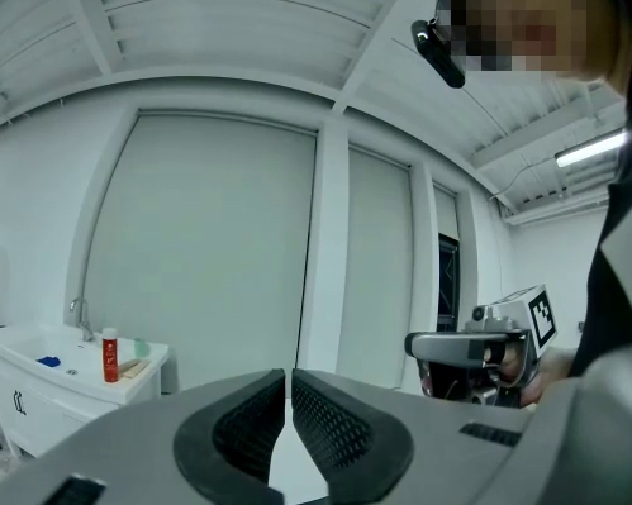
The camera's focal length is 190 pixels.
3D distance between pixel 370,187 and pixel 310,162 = 56.5 centimetres
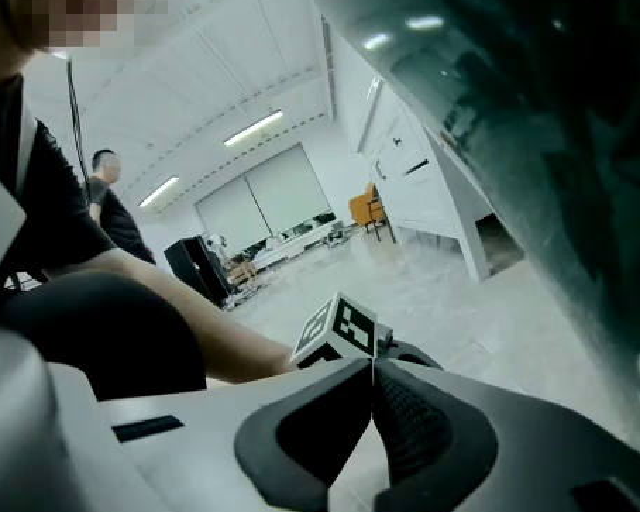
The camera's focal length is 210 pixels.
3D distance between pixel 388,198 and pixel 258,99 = 346.0 centimetres
